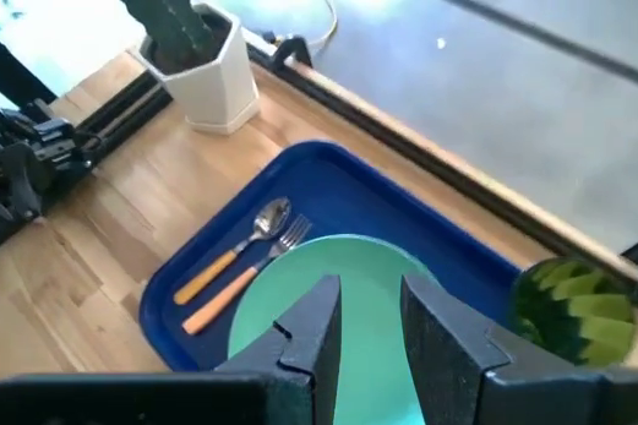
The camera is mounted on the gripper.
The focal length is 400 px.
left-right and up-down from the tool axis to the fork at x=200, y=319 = left: 18.0 cm / down: 23.0 cm
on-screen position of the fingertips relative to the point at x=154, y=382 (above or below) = above
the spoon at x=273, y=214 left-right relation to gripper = left
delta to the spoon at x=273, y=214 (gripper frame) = left: 9.7 cm / down: 12.6 cm / forward: 41.5 cm
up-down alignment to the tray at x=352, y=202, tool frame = down: 11.2 cm
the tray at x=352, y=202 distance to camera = 54.5 cm
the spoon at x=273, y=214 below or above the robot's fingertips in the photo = above
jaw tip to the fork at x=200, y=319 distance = 43.4 cm
